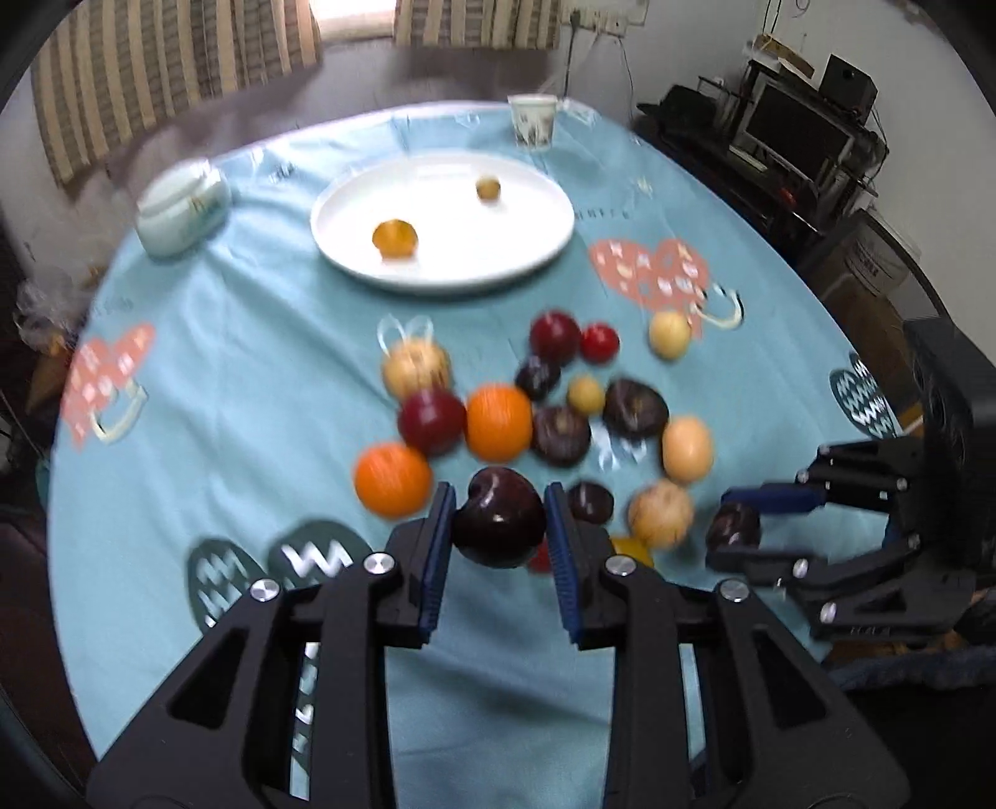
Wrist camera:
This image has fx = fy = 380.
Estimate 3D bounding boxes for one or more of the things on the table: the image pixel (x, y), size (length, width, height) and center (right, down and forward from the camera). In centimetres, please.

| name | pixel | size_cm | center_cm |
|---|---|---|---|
| red cherry tomato | [432, 422] | [3.7, 3.2, 3.7] | [-3.8, 1.5, 22.2] |
| beige round fruit | [586, 395] | [2.7, 2.2, 1.6] | [5.8, -0.4, 25.4] |
| red cherry tomato | [555, 336] | [3.4, 2.9, 3.0] | [3.9, -4.3, 26.7] |
| red cherry tomato | [600, 344] | [2.7, 2.2, 2.1] | [7.4, -4.3, 27.5] |
| beige round fruit | [670, 333] | [3.0, 2.9, 3.2] | [13.6, -5.3, 28.1] |

